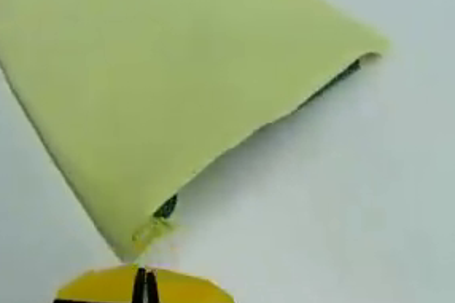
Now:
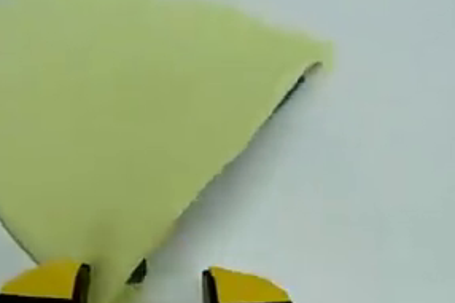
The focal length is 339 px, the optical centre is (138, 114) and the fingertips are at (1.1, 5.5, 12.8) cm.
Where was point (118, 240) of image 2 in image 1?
[153, 174]
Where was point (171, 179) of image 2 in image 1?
[215, 125]
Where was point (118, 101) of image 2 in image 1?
[169, 49]
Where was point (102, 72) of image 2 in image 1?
[159, 21]
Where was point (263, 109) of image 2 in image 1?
[313, 82]
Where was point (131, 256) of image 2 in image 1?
[163, 190]
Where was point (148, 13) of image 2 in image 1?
out of view
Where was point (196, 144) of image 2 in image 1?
[241, 100]
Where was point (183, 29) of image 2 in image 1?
out of view
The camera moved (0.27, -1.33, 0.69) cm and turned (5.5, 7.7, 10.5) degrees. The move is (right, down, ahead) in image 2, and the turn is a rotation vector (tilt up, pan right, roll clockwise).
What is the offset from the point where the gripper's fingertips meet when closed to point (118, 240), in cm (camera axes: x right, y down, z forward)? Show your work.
In image 1: (153, 174)
Lens distortion: too large to triangulate
Estimated depth ~ 13.6 cm
Right of the camera ~ -0.9 cm
Down from the camera ~ 5.3 cm
From the fingertips = (right, down, depth) - fingertips = (-0.9, 5.3, 13.6) - (1.1, 5.5, 12.8) = (-2.0, -0.2, 0.8) cm
Between the fingers? maybe
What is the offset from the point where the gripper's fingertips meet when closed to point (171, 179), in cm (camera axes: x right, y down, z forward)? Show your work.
In image 1: (215, 125)
Lens distortion: small
With the camera's turn undone = (215, 125) rotated by (-5.5, -7.7, -10.5) degrees = (172, 147)
Shift in y = 147 - 179 = -32 px
Pixels from centre = 147 - 114 = 33 px
Depth = (focal length * move down - pixels from centre * move ahead) / shift = (339 * (-1.33) - 33 * 0.69) / (-32) = (-450.87 - 22.77) / (-32) = -473.64 / (-32) = 14.8 cm
Right of the camera = (x - centre x) * depth / focal length = (171 - 138) * 14.8 / 339 = 1.4 cm
Down from the camera = (y - centre y) * depth / focal length = (179 - 114) * 14.8 / 339 = 2.8 cm
From the fingertips = (right, down, depth) - fingertips = (1.4, 2.8, 14.8) - (1.1, 5.5, 12.8) = (0.3, -2.7, 2.0) cm
Between the fingers? no
